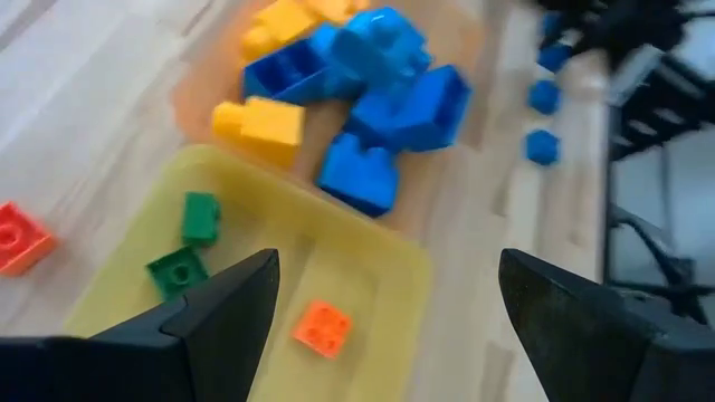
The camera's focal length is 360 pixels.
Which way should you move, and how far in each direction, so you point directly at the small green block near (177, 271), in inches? Left 5.2 inches, down 2.7 inches
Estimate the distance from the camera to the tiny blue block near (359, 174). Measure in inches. 11.8 inches
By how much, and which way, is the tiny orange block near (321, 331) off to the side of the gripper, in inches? Left 1.5 inches
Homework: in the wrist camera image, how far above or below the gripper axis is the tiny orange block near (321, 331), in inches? Down 4.8 inches
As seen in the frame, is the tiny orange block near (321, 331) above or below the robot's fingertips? Below
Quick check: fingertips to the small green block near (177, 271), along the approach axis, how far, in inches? 4.4 inches
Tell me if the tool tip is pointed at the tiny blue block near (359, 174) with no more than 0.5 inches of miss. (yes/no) No
